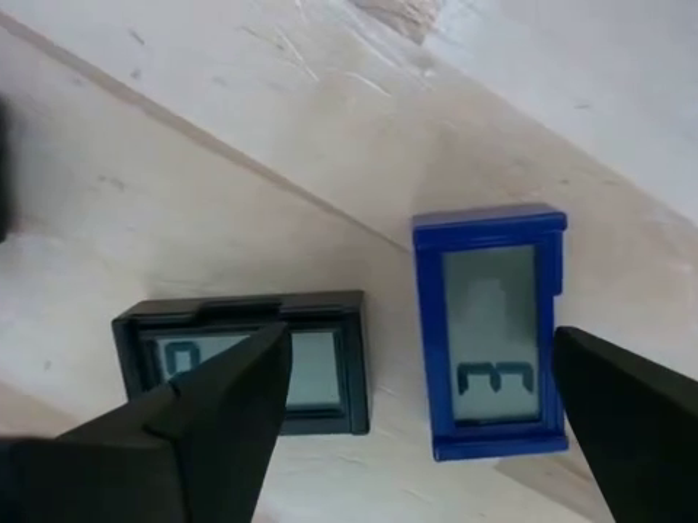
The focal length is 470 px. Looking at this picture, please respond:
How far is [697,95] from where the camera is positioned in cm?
10.7

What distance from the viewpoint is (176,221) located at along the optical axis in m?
0.13

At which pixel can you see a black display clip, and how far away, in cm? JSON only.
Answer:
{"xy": [314, 371], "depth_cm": 12.2}

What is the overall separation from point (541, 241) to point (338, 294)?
0.05 meters

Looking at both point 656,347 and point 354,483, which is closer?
point 656,347

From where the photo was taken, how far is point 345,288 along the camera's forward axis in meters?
0.13

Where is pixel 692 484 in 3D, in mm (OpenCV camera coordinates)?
(48, 31, 62)

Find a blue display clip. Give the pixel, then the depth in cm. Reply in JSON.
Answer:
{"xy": [492, 334], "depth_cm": 11.8}

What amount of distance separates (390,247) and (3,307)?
11.2 centimetres

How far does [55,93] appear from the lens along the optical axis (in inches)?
4.85

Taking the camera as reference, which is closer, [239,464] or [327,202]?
[239,464]

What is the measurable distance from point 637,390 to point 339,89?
91 mm

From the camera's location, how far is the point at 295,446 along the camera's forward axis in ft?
0.47

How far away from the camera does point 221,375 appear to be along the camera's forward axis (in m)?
0.08

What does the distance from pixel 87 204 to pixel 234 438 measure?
3.38 inches

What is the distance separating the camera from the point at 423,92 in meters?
0.11

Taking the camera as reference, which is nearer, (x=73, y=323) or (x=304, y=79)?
(x=304, y=79)

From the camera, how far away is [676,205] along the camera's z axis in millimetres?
114

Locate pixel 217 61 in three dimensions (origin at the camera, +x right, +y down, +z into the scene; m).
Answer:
(-0.032, -0.049, 0.117)
